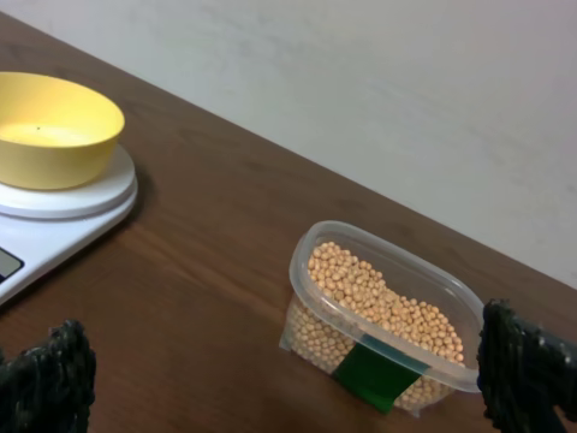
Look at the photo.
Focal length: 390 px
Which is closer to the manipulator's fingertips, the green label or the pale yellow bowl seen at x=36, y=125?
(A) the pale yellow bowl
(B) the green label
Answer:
(B)
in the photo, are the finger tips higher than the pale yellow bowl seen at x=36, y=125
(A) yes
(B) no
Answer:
(B)
